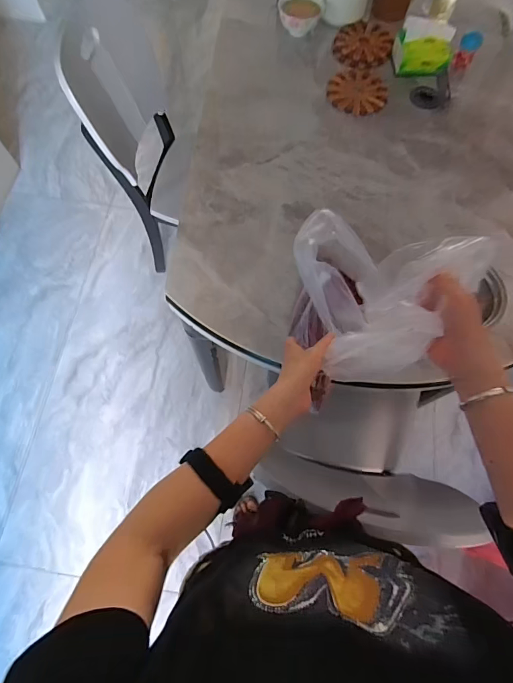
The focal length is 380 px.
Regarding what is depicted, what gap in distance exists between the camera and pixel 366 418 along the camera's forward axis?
3.478ft

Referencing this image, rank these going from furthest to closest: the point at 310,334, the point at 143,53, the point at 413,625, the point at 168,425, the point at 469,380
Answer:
1. the point at 168,425
2. the point at 143,53
3. the point at 310,334
4. the point at 469,380
5. the point at 413,625

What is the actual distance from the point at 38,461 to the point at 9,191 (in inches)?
47.30

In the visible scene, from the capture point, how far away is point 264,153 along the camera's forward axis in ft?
3.079

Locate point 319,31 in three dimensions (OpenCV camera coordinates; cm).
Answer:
(18.2, -89.1, 109.5)

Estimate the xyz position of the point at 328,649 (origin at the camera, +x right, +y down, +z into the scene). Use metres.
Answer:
(0.041, 0.173, 0.214)

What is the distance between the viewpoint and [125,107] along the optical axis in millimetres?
1137

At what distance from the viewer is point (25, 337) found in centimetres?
151.6

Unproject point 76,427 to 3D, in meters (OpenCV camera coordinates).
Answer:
(-0.668, 0.321, 1.418)

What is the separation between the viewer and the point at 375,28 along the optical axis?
1.058m

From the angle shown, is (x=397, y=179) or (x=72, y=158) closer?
(x=397, y=179)

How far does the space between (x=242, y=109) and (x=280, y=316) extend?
602 mm

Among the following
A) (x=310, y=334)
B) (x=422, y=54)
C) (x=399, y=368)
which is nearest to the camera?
(x=399, y=368)

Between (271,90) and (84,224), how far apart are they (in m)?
1.064

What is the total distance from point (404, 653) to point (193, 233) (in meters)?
0.787

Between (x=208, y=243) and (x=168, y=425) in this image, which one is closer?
(x=208, y=243)

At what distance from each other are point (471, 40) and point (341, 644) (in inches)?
52.05

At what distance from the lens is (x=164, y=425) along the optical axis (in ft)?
4.723

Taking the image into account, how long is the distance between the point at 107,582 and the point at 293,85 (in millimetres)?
1148

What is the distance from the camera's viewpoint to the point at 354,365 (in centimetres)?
47.4

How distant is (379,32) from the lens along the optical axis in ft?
3.459

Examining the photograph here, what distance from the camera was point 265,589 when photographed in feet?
0.824

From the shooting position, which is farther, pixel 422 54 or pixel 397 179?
pixel 422 54
